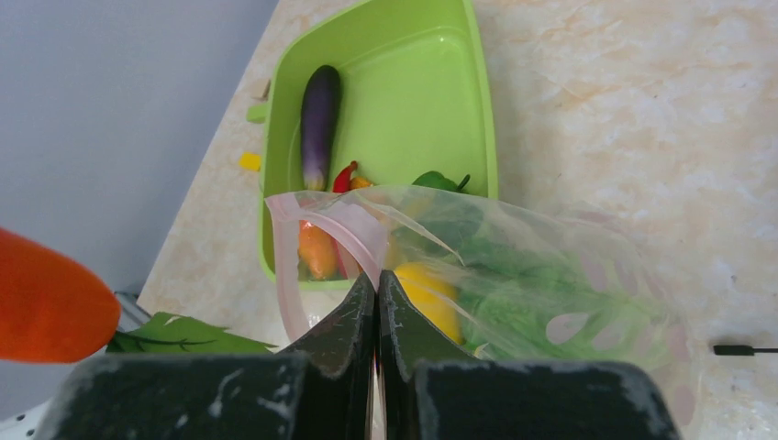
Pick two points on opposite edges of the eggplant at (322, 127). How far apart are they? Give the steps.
True span ≈ 4.7 cm
Edge pixels: (300, 124), (335, 130)
Span in the image = √((335 − 300)² + (130 − 124)²) = 36 px
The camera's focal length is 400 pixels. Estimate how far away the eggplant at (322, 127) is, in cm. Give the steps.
Distance from the camera = focal length × true span ÷ span in the image = 400 × 4.7 ÷ 36 = 52.2 cm
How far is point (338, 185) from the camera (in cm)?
47.4
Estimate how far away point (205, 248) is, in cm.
61.8
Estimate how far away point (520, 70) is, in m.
0.457
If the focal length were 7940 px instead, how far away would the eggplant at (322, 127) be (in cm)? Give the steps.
Distance from the camera = focal length × true span ÷ span in the image = 7940 × 4.7 ÷ 36 = 1036.6 cm
